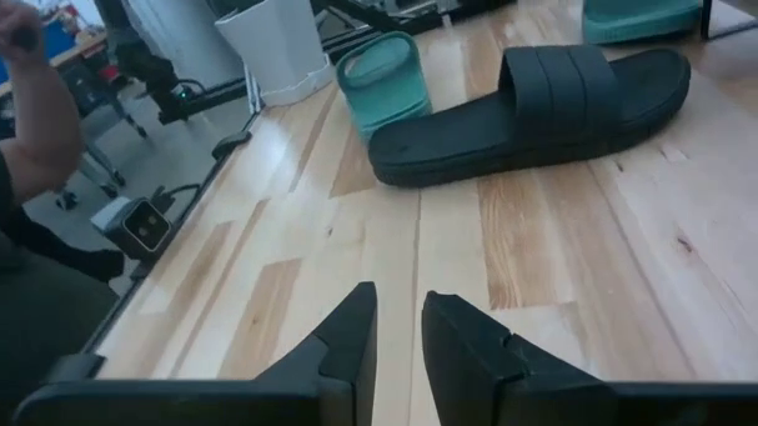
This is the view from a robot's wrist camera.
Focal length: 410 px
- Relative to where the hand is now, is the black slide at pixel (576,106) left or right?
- Right
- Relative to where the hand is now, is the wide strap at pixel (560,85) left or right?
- Right
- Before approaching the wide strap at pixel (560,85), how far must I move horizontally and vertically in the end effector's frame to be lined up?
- 0.126 m right, 0.049 m up
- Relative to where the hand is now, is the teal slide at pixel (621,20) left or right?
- Right
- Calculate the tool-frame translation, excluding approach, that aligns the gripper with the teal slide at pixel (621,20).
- 0.233 m right, 0.103 m up
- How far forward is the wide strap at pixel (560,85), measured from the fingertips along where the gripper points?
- 0.194 m
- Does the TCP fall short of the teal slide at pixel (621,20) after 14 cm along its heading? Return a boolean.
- True
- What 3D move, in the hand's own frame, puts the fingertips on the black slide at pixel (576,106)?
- 0.135 m right, 0.036 m up, 0.185 m forward
